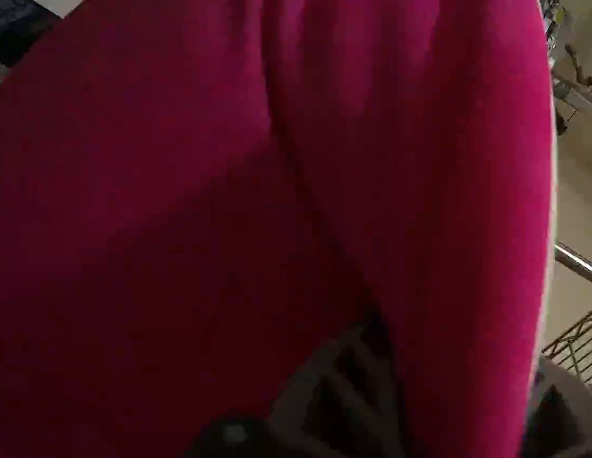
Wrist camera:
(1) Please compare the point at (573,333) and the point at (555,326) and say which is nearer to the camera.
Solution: point at (573,333)
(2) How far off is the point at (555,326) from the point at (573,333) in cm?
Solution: 83.2
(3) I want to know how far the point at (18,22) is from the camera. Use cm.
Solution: 47.3
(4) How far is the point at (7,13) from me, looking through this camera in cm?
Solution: 47.4
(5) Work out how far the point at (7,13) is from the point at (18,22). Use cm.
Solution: 1.7
